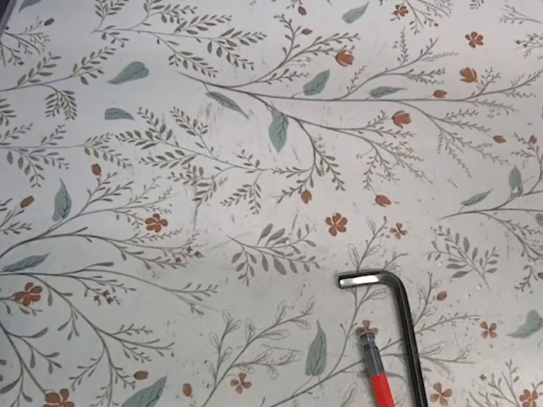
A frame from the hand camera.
> How far away from the viewer does point <166, 299> sit? Reply in plain English.
I'd say 0.367m.
> I want to know how far point <293, 83> is from the camera. Reply in plain English.
0.450m from the camera.
> i need the depth for point <209, 286>
Reply in plain English.
Around 0.368m.
> Which one is closer to the lens, point <62, 160> or point <276, 327>, in this image? Reply in plain English.
Closer: point <276, 327>
